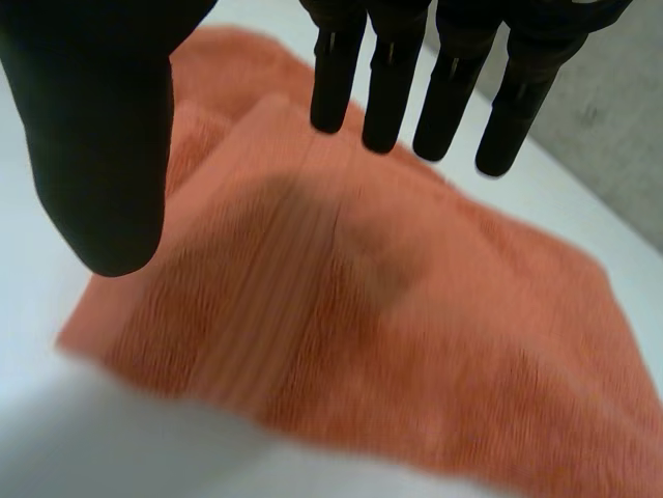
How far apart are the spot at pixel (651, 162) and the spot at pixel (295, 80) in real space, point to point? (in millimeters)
502 millimeters

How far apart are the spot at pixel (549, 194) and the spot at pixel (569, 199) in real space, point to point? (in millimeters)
47 millimeters

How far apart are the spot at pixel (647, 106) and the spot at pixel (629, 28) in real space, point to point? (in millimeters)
101 millimeters

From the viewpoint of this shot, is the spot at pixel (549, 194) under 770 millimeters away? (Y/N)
Y

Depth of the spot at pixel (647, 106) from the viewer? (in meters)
0.525 meters

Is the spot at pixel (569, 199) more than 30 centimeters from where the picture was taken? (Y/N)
Y

